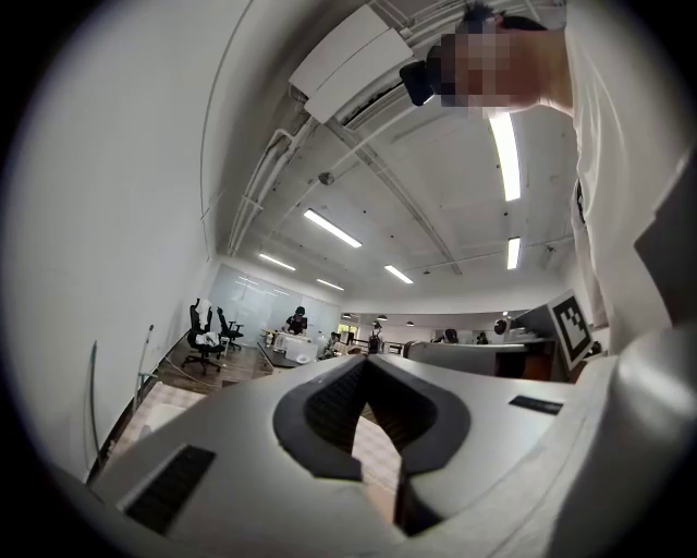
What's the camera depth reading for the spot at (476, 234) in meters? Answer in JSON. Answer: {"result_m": 2.75}
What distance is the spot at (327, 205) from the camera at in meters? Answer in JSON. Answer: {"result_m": 2.99}
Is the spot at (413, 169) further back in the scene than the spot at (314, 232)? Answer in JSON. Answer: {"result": false}
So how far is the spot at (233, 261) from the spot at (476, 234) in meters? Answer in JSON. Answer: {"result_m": 6.10}
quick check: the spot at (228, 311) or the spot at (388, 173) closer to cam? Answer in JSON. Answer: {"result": "spot at (388, 173)"}
